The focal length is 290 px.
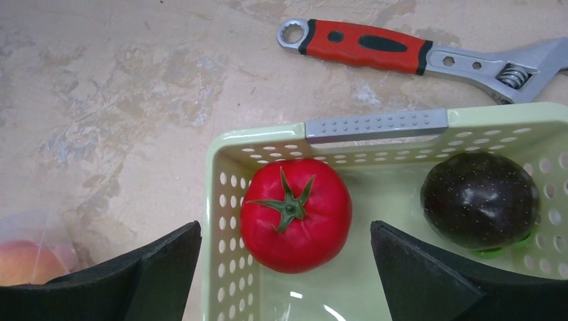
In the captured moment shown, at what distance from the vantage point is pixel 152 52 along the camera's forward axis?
1.017 feet

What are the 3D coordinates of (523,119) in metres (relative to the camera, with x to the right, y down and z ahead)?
(0.123, -0.024, 0.151)

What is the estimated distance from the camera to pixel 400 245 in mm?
91

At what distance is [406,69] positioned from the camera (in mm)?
239

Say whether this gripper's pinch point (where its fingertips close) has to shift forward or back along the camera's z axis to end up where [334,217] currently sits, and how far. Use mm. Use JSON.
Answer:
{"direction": "forward", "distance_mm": 38}

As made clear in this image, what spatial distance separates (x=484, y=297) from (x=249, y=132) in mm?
157

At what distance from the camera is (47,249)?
26.9cm

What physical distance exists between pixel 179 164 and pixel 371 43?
0.683 feet

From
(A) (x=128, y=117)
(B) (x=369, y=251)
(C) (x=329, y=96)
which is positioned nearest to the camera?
(B) (x=369, y=251)

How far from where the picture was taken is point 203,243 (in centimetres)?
11.1

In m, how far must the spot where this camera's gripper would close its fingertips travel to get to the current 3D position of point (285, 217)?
0.039

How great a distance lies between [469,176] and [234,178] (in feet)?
0.501

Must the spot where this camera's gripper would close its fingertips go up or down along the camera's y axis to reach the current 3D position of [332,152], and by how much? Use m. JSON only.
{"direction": "up", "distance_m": 0.034}

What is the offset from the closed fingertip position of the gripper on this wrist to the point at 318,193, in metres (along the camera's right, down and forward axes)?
(0.021, -0.007, 0.040)

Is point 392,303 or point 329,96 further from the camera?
point 329,96

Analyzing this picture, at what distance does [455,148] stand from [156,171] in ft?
0.863

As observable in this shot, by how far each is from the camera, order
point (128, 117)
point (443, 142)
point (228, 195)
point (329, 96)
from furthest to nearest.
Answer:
1. point (128, 117)
2. point (329, 96)
3. point (228, 195)
4. point (443, 142)

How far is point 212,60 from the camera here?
0.958 ft

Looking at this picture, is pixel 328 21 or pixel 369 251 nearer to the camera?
pixel 369 251

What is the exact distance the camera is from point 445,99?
0.238 m

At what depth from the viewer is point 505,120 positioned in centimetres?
15.3

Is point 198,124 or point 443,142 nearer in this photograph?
point 443,142

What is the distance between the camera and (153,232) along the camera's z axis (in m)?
0.283

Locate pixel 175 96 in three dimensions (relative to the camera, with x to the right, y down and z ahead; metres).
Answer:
(-0.116, -0.069, 0.296)

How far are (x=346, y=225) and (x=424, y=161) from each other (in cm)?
8.8

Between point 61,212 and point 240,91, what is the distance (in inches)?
9.29

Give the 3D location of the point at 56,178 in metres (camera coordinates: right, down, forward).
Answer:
(-0.257, 0.016, 0.318)
